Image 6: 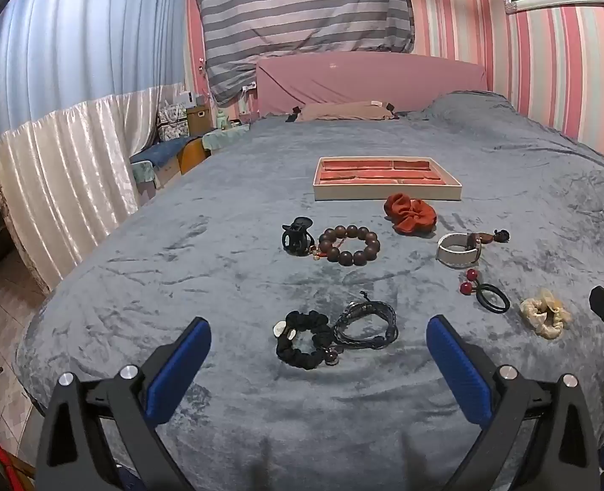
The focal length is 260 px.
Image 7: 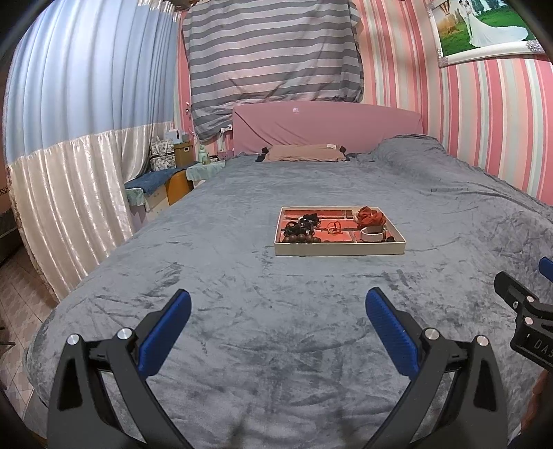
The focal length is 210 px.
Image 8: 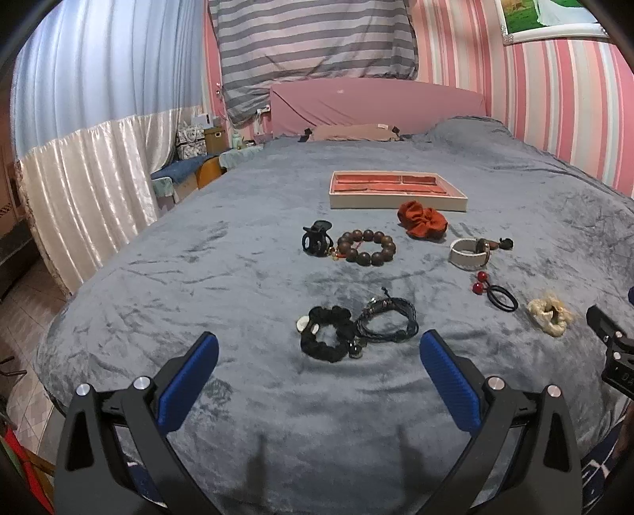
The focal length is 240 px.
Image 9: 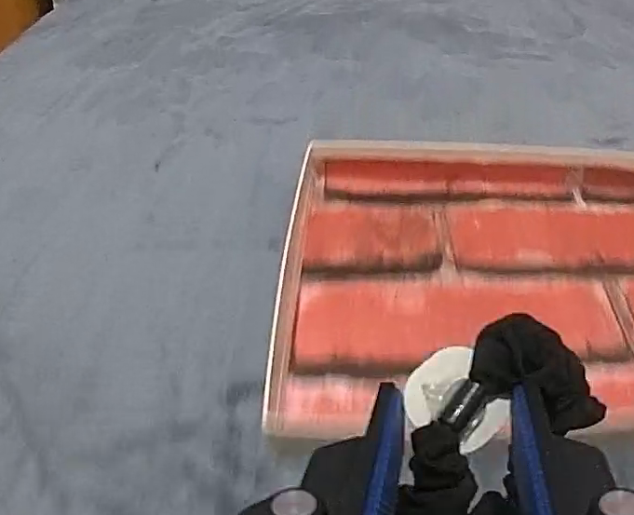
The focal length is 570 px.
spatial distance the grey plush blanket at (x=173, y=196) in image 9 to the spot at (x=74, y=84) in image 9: 0.280 m
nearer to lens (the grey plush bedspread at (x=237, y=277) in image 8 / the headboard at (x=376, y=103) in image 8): the grey plush bedspread
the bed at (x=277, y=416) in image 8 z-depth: 0.176 m
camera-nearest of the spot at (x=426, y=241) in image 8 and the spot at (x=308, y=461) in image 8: the spot at (x=308, y=461) in image 8
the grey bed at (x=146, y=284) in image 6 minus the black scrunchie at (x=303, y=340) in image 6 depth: 0.095 m
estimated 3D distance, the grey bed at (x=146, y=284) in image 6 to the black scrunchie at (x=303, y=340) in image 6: 0.269 m
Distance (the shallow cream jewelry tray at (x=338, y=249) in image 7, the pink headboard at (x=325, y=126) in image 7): 1.747 m
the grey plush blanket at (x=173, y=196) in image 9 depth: 0.435 m
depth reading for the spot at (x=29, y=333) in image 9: 0.338 m
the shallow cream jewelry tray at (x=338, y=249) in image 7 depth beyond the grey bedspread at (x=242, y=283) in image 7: 0.067 m
